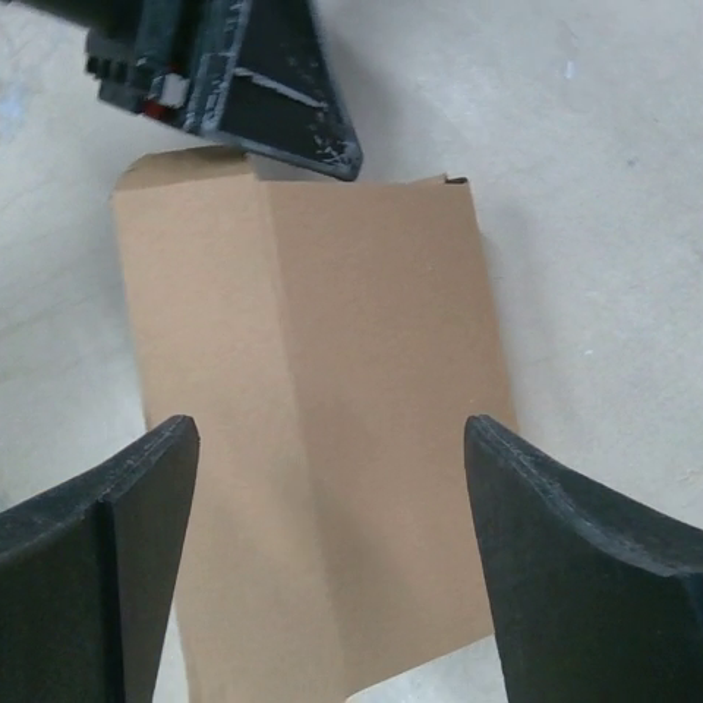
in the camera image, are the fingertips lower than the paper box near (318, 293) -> Yes.
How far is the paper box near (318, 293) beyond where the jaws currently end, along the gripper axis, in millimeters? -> 73 mm.
